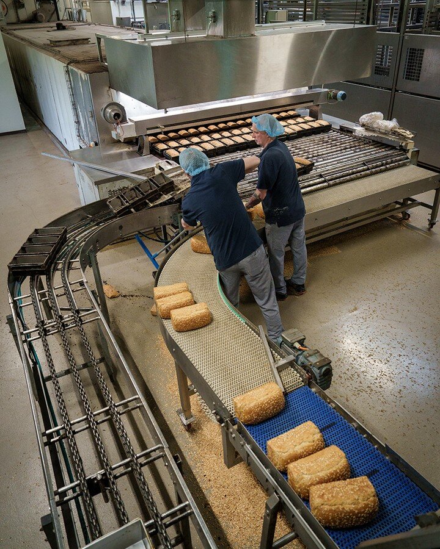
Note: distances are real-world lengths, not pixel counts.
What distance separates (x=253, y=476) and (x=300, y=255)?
6.48ft

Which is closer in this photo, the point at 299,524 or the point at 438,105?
the point at 299,524

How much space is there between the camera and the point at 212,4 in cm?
332

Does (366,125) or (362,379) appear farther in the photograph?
(366,125)

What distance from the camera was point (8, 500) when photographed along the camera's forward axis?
2469mm

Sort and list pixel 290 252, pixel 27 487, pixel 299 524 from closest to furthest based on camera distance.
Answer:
pixel 299 524
pixel 27 487
pixel 290 252

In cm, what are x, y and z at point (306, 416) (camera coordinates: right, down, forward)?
(38, 62, 185)

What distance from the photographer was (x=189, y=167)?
107 inches

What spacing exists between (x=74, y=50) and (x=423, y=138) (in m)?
5.48

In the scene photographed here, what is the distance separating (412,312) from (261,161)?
195 cm

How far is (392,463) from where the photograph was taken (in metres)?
1.65

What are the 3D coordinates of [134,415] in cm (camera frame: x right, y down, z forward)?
(-61, 100, 301)

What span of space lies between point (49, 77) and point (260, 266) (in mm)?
6137

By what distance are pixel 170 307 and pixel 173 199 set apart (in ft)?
4.24

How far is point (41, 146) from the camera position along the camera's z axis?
869 cm

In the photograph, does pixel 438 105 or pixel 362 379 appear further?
pixel 438 105

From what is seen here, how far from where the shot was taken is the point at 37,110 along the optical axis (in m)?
10.2

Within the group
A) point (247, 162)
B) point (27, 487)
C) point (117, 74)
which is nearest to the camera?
point (27, 487)

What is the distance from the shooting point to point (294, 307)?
154 inches

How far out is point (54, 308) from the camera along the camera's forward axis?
260 cm

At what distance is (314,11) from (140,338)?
19.4ft

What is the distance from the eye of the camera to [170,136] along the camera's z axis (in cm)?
459

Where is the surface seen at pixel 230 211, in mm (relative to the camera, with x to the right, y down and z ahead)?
(69, -408, 2727)
